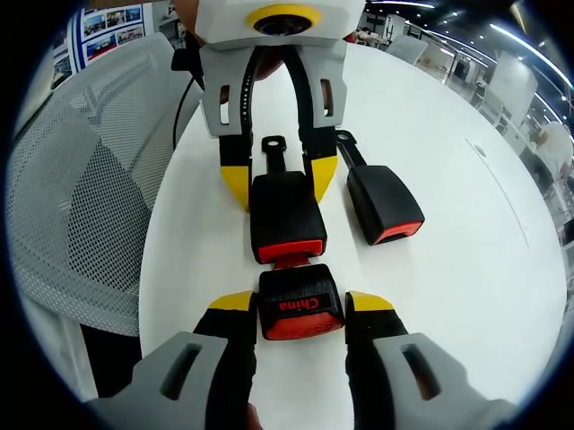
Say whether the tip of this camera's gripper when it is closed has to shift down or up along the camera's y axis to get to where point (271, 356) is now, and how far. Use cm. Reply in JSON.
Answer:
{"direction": "down", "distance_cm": 3.2}

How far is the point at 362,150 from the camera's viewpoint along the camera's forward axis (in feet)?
0.688

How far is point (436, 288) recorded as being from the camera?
0.125 m

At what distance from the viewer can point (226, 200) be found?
16.8cm

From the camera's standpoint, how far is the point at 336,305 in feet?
0.335

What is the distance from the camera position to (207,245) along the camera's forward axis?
5.61 inches

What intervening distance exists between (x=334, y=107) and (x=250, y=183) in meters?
0.085

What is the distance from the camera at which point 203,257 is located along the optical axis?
137 mm

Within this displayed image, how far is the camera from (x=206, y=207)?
0.162 meters

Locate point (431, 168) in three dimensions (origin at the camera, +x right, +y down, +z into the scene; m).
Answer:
(0.194, -0.064, 0.206)

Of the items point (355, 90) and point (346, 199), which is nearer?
point (346, 199)

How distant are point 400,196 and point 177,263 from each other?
7.52 inches

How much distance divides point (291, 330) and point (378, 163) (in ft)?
0.636

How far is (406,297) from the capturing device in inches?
4.84

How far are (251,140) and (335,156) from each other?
2.54 inches

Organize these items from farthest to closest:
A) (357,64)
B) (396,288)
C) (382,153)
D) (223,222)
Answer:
(357,64), (382,153), (223,222), (396,288)

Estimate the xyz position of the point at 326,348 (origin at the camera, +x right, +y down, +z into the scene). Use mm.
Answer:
(24, 91, 104)

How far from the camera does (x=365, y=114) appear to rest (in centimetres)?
26.2

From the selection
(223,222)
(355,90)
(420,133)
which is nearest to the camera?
(223,222)

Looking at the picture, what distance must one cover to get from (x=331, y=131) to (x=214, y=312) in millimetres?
136

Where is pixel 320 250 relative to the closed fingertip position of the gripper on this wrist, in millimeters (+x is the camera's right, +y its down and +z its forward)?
(16, -37, 5)

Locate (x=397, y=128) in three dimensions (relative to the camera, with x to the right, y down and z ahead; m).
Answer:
(0.169, -0.138, 0.247)

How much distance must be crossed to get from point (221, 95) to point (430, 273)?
8.49 inches

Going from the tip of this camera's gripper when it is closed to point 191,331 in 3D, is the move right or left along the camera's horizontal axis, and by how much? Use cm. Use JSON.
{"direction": "left", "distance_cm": 7.6}

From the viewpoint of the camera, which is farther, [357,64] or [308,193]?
[357,64]

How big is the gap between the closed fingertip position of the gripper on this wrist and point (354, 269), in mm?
50

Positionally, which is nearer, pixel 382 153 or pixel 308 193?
pixel 308 193
